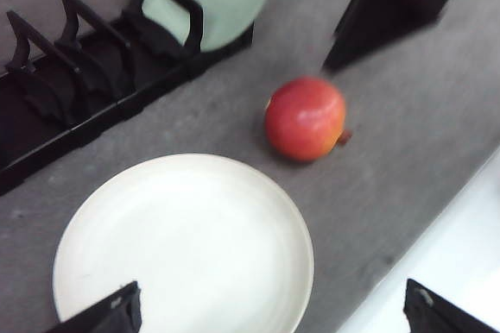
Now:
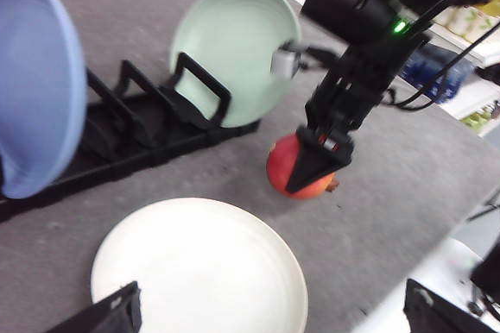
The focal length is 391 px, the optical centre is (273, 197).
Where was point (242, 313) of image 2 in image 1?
[239, 286]
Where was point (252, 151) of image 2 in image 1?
[246, 74]
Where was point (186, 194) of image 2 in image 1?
[167, 147]
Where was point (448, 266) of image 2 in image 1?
out of view
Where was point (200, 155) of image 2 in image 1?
[181, 93]
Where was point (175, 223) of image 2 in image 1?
[153, 190]
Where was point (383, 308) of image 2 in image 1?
[414, 252]
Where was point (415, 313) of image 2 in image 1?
on the gripper
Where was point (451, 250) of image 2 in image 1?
out of view
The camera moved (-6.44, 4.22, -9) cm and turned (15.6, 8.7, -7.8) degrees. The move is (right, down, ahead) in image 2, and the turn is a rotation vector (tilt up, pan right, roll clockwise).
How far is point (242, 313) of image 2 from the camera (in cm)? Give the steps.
Same point in image 1: (239, 286)
Lens distortion: small
Corrected for the turn = (239, 286) rotated by (-15.6, -8.7, 7.8) degrees = (149, 402)
Parallax in x = 149 - 242 = -93 px
Pixels from centre = 149 - 273 = -124 px
Depth = (focal length * move right - pixels from centre * move ahead) / parallax = (391 * (-6.44) - (-124) * (-9)) / (-93) = (-2518.04 - 1116) / (-93) = -3634.04 / (-93) = 39.1 cm
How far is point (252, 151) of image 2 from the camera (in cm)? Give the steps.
Same point in image 1: (246, 74)
Lens distortion: small
Corrected for the turn = (246, 74) rotated by (-15.6, -8.7, 7.8) degrees = (197, 177)
Parallax in x = 197 - 252 = -55 px
Pixels from centre = 197 - 273 = -76 px
Depth = (focal length * move right - pixels from centre * move ahead) / parallax = (391 * (-6.44) - (-76) * (-9)) / (-55) = (-2518.04 - 684) / (-55) = -3202.04 / (-55) = 58.2 cm
